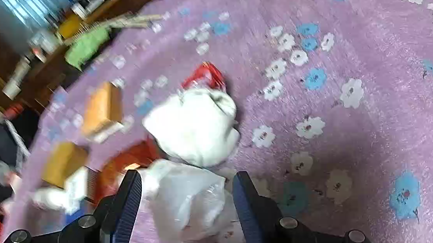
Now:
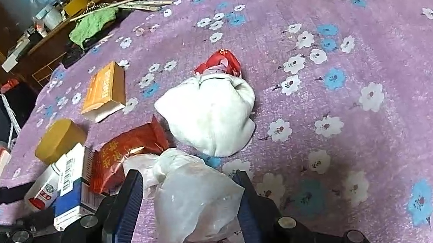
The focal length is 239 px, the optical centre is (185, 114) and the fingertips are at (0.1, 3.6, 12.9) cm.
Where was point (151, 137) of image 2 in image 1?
[146, 154]
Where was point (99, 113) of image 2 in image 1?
[98, 133]
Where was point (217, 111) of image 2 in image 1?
[200, 124]
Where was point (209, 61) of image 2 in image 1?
[194, 75]
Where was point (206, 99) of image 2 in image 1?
[189, 114]
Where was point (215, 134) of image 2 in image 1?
[200, 146]
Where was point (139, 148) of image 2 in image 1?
[135, 165]
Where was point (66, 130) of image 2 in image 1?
[69, 152]
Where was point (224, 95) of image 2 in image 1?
[205, 109]
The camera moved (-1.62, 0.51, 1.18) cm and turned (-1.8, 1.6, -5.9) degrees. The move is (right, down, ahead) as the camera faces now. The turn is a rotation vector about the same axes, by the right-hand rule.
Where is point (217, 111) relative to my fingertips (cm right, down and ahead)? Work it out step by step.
Same point in image 1: (200, 124)
Lens distortion: small
With the camera's turn undone = (200, 124) rotated by (1.8, -1.6, 5.9) degrees = (193, 118)
Disparity in x = 193 - 217 = -24 px
Pixels from centre = 193 - 185 = 8 px
Depth = (focal length × move right - pixels from centre × move ahead) / disparity = (239 × (-1.62) - 8 × 1.18) / (-24) = (-387.18 - 9.44) / (-24) = -396.62 / (-24) = 16.5 cm
Right of the camera = (x - centre x) × depth / focal length = (217 - 185) × 16.5 / 239 = 2.2 cm
Down from the camera = (y - centre y) × depth / focal length = (111 - 114) × 16.5 / 239 = -0.2 cm
From the fingertips = (right, down, depth) - fingertips = (2.2, -0.2, 16.5) - (0.1, 3.6, 12.9) = (2.1, -3.8, 3.6) cm
If I closed now, would that point be between the fingertips? no
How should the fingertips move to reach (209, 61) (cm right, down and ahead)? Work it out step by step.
Same point in image 1: (194, 75)
Lens distortion: small
With the camera's turn undone = (194, 75) rotated by (1.8, -1.6, 5.9) degrees = (192, 68)
Disparity in x = 192 - 209 = -17 px
Pixels from centre = 192 - 185 = 7 px
Depth = (focal length × move right - pixels from centre × move ahead) / disparity = (239 × (-1.62) - 7 × 1.18) / (-17) = (-387.18 - 8.26) / (-17) = -395.44 / (-17) = 23.3 cm
Right of the camera ≈ 2.3 cm
Down from the camera ≈ -5.3 cm
From the fingertips = (right, down, depth) - fingertips = (2.3, -5.3, 23.3) - (0.1, 3.6, 12.9) = (2.2, -8.9, 10.4) cm
If I closed now, would that point be between the fingertips? no
